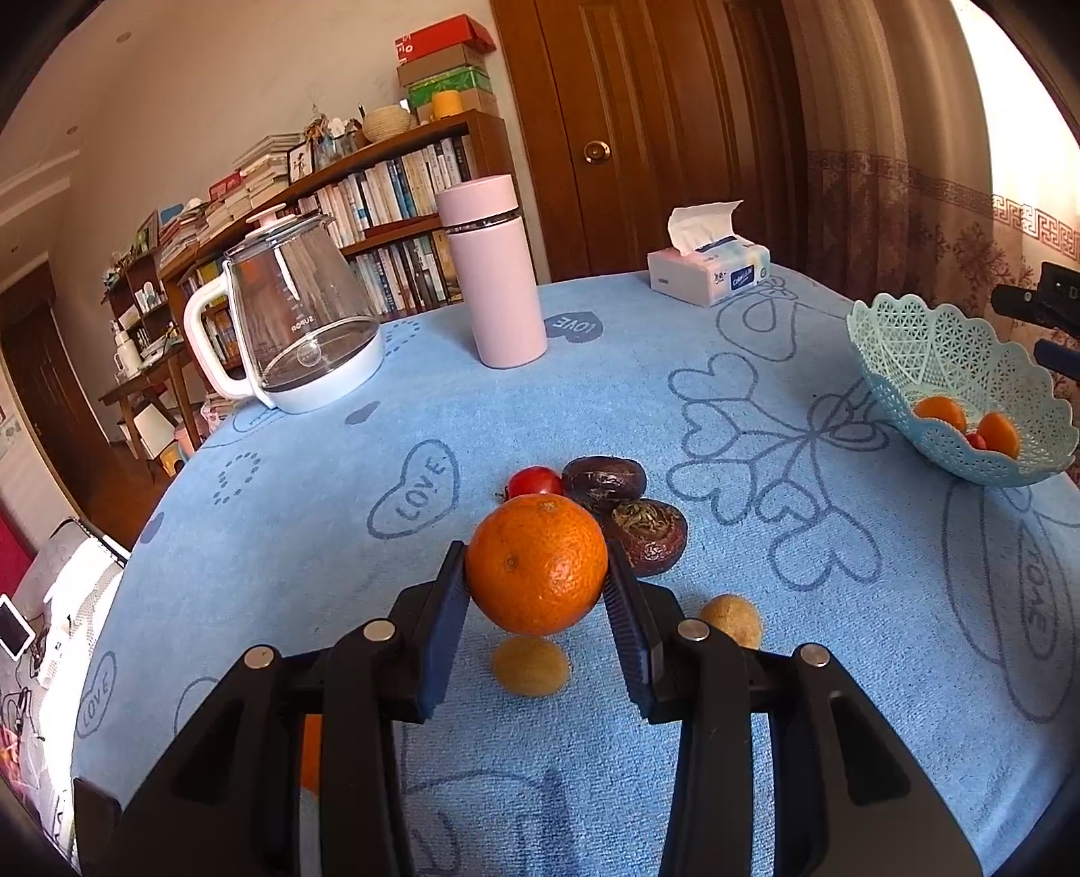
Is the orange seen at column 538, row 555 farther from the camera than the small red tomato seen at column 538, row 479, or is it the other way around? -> small red tomato
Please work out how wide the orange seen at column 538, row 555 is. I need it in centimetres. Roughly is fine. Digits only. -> 4
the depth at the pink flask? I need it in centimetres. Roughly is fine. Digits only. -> 28
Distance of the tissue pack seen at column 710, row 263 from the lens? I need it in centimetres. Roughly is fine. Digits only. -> 37
